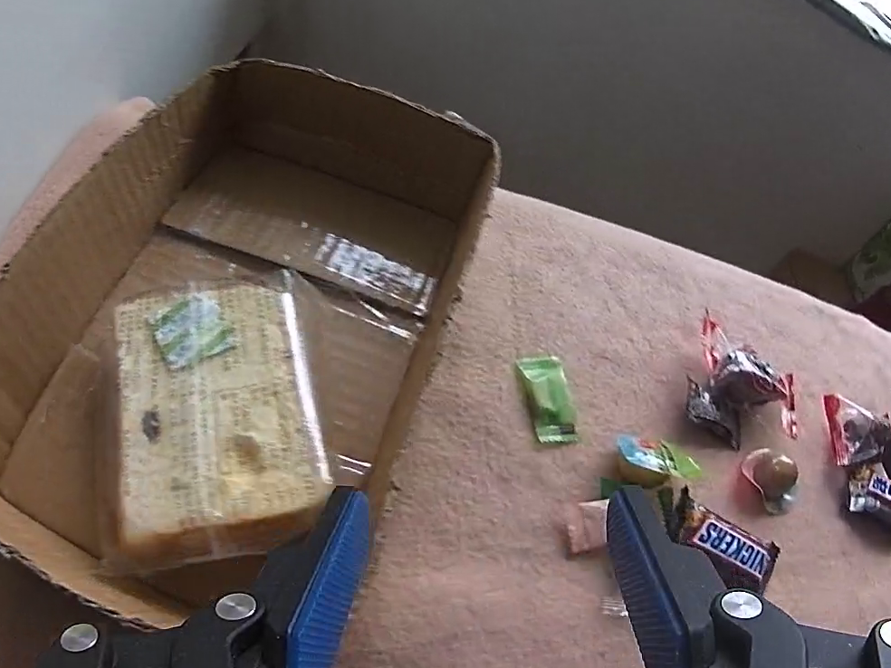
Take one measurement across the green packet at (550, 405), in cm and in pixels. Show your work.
Physical span ≈ 4.7 cm
Endpoints: (535, 356), (562, 444)
Span in pixels = √((562 − 535)² + (444 − 356)²) = 92 px
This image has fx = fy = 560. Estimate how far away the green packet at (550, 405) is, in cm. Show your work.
Depth = focal length × physical span / span in pixels = 560 × 4.7 / 92 = 28.6 cm
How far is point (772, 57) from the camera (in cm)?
61.8
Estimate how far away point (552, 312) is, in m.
0.306
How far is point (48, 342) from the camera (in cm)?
18.4
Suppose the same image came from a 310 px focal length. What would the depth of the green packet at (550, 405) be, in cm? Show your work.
Depth = focal length × physical span / span in pixels = 310 × 4.7 / 92 = 15.8 cm
